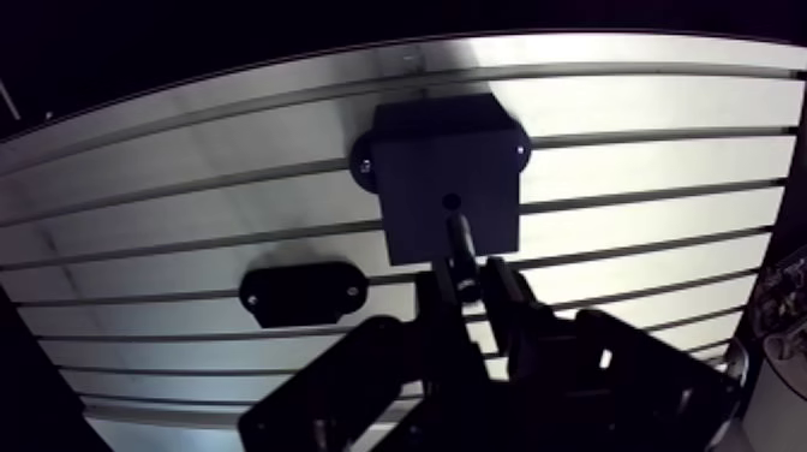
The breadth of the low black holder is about 4.6 cm.
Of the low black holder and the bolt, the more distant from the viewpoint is the low black holder.
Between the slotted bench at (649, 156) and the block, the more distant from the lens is the slotted bench.
